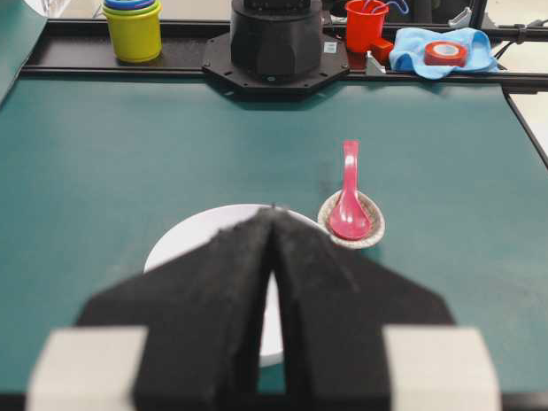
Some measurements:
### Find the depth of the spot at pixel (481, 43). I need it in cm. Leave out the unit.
91.6

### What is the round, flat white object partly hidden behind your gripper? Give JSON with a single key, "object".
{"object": "plate"}

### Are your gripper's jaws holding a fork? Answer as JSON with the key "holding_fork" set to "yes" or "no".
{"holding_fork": "no"}

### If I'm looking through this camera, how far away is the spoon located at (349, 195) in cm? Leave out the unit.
55.8

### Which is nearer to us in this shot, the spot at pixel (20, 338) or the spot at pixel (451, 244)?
spot at pixel (20, 338)

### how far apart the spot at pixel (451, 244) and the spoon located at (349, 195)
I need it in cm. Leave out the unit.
11.3

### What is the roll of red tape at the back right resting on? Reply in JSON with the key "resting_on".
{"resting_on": "a light blue cloth"}

